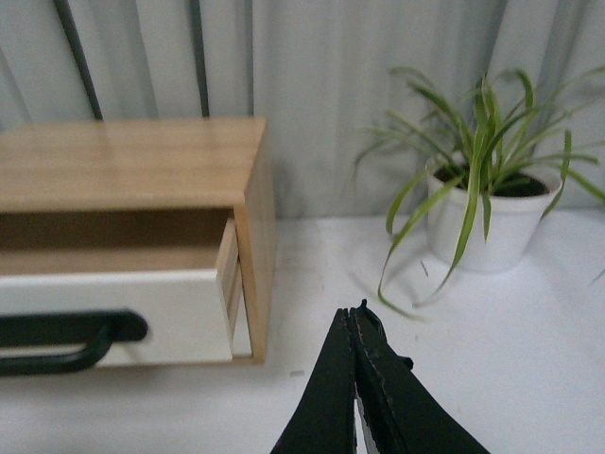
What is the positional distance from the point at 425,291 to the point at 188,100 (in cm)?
45.1

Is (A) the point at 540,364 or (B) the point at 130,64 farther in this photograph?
(B) the point at 130,64

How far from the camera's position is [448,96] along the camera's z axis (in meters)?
0.593

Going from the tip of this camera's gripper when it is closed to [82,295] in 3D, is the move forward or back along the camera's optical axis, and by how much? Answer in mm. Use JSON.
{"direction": "forward", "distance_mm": 142}

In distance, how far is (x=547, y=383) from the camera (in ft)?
1.316

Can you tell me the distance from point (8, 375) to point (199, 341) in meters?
0.115

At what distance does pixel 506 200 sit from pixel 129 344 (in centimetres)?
45.6

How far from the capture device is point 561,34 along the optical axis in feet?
1.782

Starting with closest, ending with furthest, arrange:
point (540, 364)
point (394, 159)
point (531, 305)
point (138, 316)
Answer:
1. point (138, 316)
2. point (540, 364)
3. point (531, 305)
4. point (394, 159)

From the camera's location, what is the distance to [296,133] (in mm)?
620

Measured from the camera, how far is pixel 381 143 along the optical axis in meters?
0.632

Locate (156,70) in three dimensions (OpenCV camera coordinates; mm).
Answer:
(-212, -233, 542)

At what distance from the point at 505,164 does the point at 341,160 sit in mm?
253

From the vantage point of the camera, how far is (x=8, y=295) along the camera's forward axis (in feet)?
0.787

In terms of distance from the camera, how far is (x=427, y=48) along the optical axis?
55.2 cm

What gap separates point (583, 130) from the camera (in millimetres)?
596

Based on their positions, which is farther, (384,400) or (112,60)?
(112,60)

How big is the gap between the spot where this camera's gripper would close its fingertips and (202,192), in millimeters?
238

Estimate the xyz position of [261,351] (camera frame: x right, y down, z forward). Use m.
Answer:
(-0.046, 0.132, 0.414)

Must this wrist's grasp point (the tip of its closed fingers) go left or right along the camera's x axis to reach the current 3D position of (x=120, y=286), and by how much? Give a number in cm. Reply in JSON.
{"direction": "left", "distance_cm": 12.4}

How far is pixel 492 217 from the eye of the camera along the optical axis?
0.499m

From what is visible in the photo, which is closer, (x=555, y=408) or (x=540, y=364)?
(x=555, y=408)

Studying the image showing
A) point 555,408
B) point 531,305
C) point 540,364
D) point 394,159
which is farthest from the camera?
point 394,159

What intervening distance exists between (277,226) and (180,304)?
0.463 m

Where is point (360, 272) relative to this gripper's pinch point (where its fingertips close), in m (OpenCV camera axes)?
(0.081, 0.041, 0.478)

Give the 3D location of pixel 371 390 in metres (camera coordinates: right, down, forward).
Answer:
(0.014, 0.032, 0.075)

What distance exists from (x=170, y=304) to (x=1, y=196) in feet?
0.641
